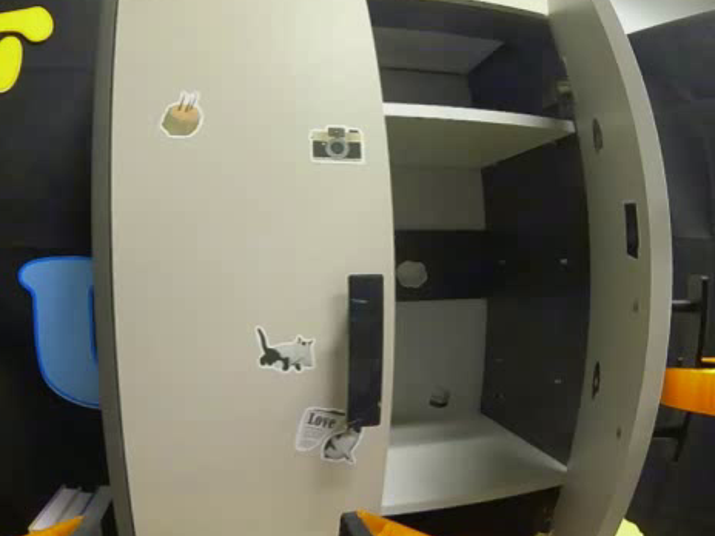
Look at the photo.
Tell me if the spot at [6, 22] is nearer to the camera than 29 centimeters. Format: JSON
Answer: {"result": false}
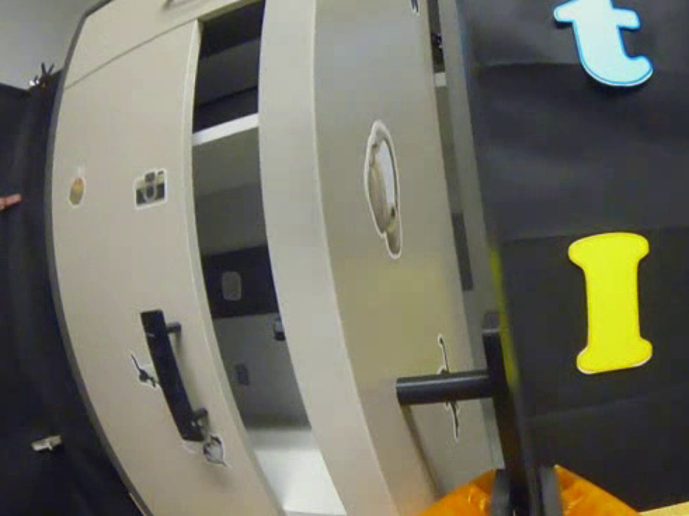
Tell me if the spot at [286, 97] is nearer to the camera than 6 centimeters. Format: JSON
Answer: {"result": false}
